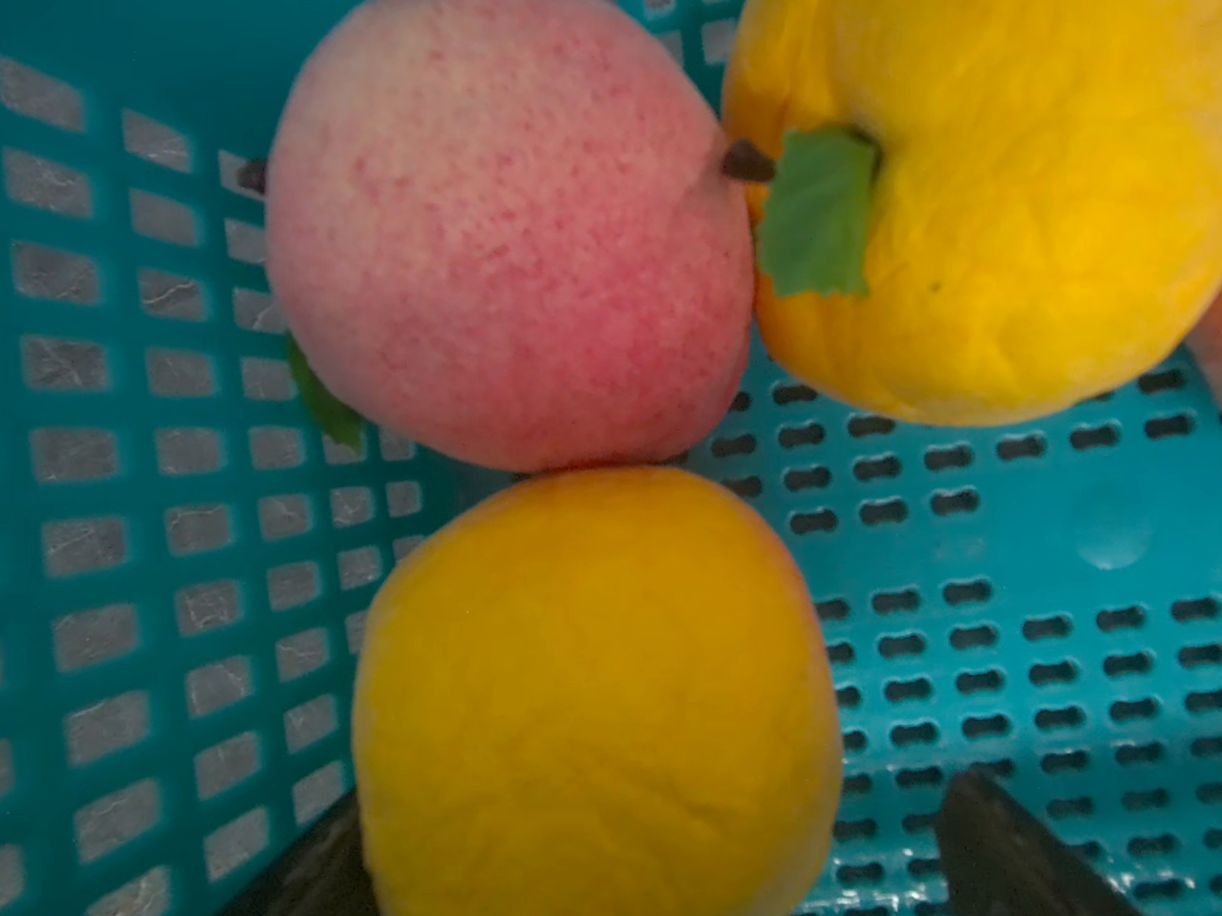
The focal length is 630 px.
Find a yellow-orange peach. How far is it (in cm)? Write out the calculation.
Pixel: (592, 732)
Endpoints: (355, 759), (837, 715)
Size in the image = sqrt((837 - 355)**2 + (759 - 715)**2) = 484 px
Real size ~ 6.0 cm
Distance = focal length * real size / size in the image = 630 * 6.0 / 484 = 7.8 cm
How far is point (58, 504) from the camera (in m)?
0.08
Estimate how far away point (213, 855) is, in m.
0.09
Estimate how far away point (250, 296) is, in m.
0.11
